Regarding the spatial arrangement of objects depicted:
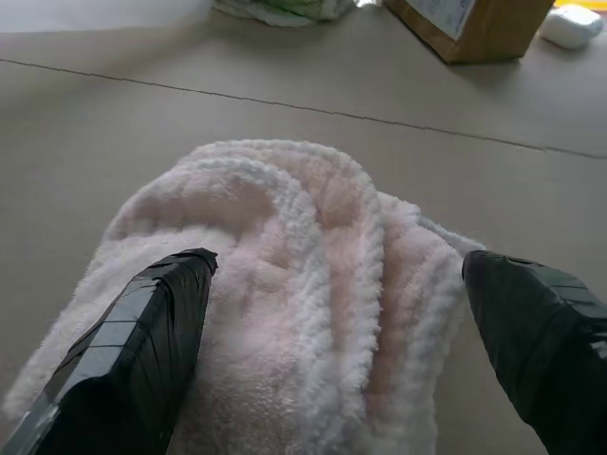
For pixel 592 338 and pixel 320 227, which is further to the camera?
pixel 320 227

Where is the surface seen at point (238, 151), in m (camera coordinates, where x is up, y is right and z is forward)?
(0.029, -0.022, 0.134)

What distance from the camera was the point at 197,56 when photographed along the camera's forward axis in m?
0.265

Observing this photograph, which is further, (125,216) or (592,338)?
(125,216)

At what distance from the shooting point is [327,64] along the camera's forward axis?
0.275m

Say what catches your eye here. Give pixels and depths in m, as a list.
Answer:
- towel (285, 314): 0.089 m

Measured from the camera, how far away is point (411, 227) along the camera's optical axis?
0.106 meters

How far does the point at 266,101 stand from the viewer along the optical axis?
232 mm

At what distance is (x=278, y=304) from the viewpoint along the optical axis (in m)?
0.092

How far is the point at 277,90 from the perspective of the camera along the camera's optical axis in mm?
242

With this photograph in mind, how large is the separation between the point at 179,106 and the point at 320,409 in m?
0.201

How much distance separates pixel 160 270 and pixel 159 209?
0.051 m

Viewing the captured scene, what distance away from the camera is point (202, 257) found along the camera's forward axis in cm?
8.7

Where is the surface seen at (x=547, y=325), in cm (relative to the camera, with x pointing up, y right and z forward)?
(-1.7, 4.4, 6.7)

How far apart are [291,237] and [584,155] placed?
219 millimetres

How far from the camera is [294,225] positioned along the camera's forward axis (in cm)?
10.4

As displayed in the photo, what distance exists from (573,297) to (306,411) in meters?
0.053

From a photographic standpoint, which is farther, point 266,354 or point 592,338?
point 266,354
